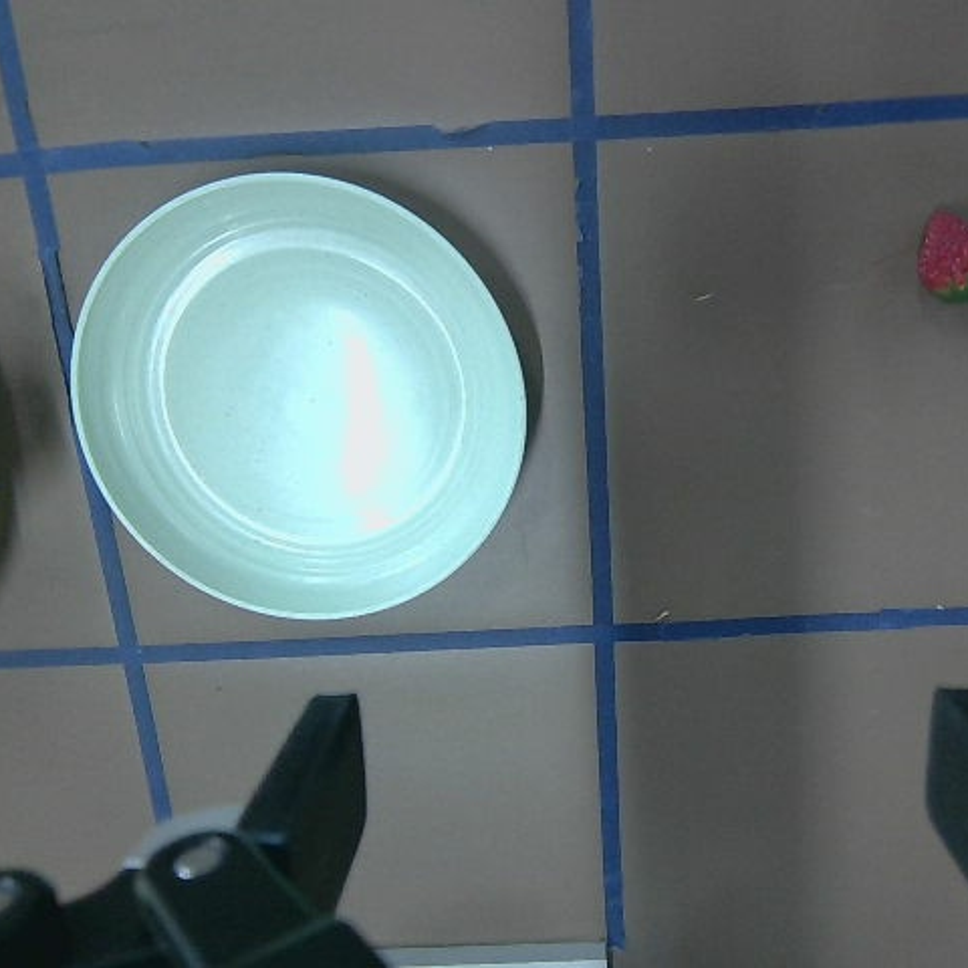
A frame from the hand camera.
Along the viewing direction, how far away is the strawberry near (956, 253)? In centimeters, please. 39.3 cm
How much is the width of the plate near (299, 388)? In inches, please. 7.7 in
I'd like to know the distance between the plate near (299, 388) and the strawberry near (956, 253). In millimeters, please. 292 mm
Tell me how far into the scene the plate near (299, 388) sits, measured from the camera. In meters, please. 0.429 m
